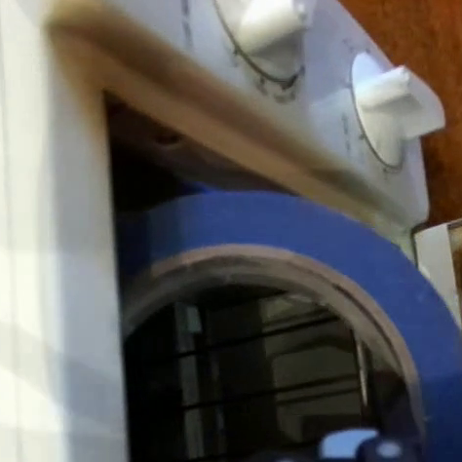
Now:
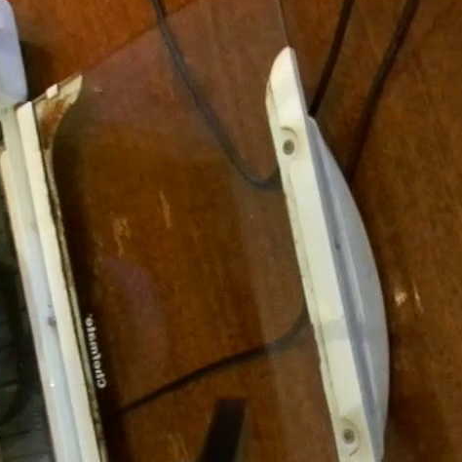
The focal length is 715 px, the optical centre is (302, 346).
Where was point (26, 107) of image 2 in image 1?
[434, 232]
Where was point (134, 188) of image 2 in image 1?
out of view
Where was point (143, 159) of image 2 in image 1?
out of view
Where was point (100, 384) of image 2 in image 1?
out of view
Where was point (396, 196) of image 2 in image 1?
out of view
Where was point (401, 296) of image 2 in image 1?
out of view
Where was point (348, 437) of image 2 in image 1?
out of view
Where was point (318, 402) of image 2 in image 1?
out of view
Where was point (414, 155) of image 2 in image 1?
out of view
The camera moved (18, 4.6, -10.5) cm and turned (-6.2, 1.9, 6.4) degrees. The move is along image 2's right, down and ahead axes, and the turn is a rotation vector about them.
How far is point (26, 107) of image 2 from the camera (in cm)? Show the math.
Same point in image 1: (434, 232)
Lens distortion: small
Without the rotation = (434, 232) rotated by (6.2, -1.9, -6.4) degrees = (394, 139)
Disparity in x = 394 − 26 = 368 px
Pixels from centre = 394 − 302 = 92 px
Depth = (focal length × move right − pixels from centre × move ahead) ÷ disparity = (715 × 18 − 92 × (-10.5)) ÷ 368 = (12870 − (-966)) ÷ 368 = 13836 ÷ 368 = 37.6 cm
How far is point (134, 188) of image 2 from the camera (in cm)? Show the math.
Same point in image 1: out of view, so can't triangulate
Estimated depth ≈ 38.0 cm
